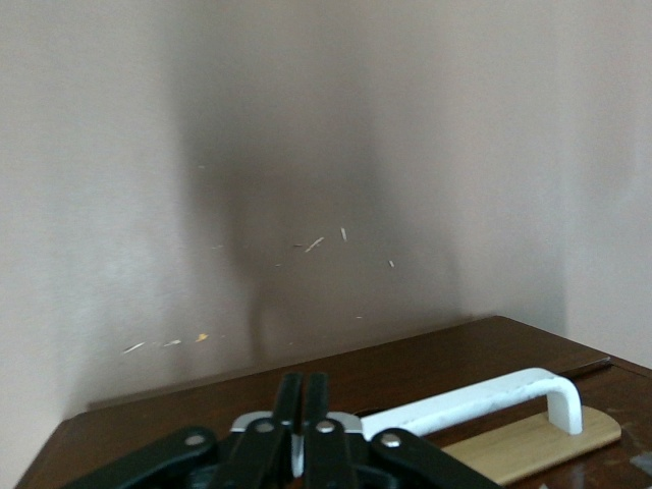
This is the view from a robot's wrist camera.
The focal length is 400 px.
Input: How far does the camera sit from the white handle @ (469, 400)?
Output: 155mm
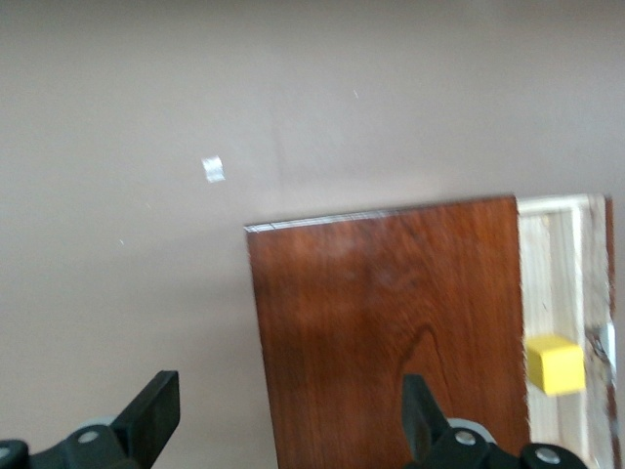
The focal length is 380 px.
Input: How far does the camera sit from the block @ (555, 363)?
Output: 420mm
